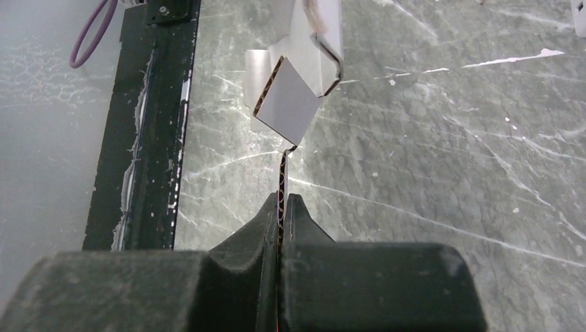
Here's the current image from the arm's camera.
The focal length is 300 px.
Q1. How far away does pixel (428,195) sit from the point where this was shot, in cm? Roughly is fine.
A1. 30

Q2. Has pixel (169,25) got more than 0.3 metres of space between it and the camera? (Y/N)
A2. Y.

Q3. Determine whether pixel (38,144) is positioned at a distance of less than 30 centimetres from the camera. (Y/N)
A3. N.

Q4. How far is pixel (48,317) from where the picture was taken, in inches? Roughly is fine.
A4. 1

